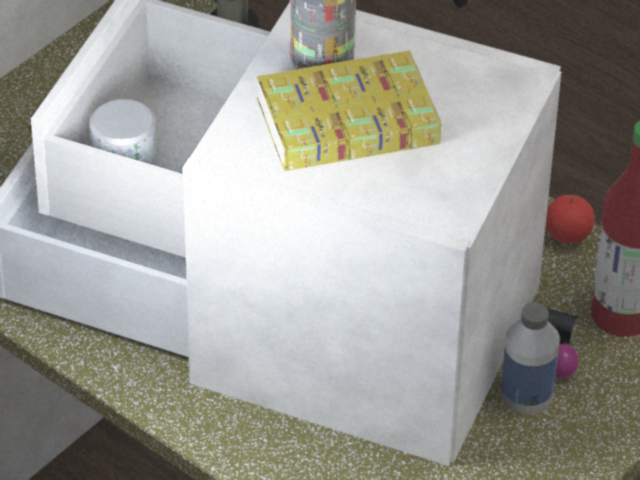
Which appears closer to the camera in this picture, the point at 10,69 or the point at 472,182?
the point at 472,182

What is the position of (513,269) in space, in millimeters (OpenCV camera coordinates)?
(219, 33, 3094)

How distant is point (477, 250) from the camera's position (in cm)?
287.6

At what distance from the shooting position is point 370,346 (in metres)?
2.994

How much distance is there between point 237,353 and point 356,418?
15.3cm

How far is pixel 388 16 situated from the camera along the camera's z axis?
4.828 meters

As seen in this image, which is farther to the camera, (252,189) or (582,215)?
(582,215)

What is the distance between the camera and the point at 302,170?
2.914m

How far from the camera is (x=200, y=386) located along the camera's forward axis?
315.9 cm

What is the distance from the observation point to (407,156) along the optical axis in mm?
2932

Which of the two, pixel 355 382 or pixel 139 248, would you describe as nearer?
pixel 355 382

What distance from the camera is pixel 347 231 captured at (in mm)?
2882

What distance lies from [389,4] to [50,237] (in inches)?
65.80

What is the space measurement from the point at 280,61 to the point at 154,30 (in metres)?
0.226

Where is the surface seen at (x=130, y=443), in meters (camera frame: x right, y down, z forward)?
(-0.286, 0.307, 4.132)

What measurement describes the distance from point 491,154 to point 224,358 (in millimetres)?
407

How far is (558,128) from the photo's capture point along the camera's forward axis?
4632 millimetres
